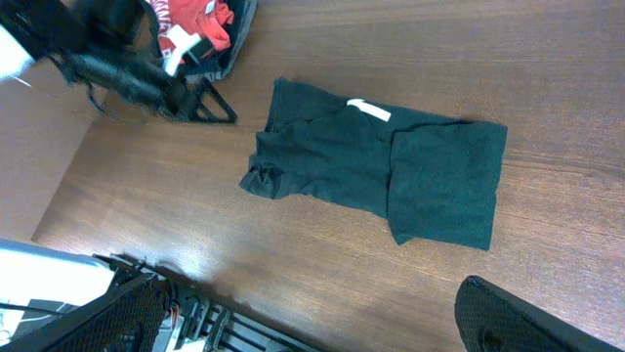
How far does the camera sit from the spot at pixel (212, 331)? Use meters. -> 0.498 meters from the camera.
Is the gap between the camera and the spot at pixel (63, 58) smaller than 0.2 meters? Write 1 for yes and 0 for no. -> 0
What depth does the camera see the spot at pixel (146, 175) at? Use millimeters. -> Somewhere near 740 millimeters.
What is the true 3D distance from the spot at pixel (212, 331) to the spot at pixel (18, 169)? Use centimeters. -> About 70.2 centimeters, straight-line.
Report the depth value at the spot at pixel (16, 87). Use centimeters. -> 76.8 centimeters.
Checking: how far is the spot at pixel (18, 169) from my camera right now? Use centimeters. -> It's 79.2 centimeters away.
